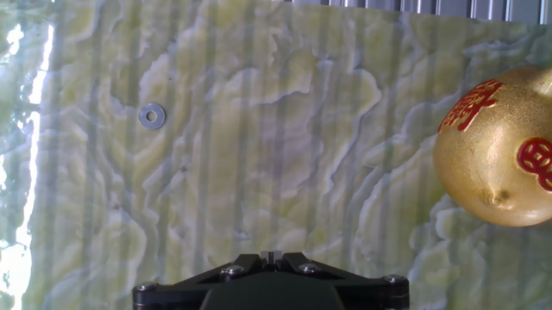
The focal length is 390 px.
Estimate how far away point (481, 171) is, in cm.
32.7
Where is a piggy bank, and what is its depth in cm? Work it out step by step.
Location: (493, 142)
Edge pixels: (492, 79), (492, 222)
Apparent size = 222 − 79 = 143 px
Physical size ≈ 12.9 cm
Distance = focal length × physical size / apparent size = 390 × 12.9 / 143 = 35.2 cm
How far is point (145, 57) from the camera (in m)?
0.414
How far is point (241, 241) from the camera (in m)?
0.424
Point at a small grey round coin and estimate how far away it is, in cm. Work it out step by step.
Location: (152, 110)
Edge pixels: (139, 116), (165, 116)
Apparent size = 165 − 139 = 26 px
Physical size ≈ 2.7 cm
Distance = focal length × physical size / apparent size = 390 × 2.7 / 26 = 40.5 cm
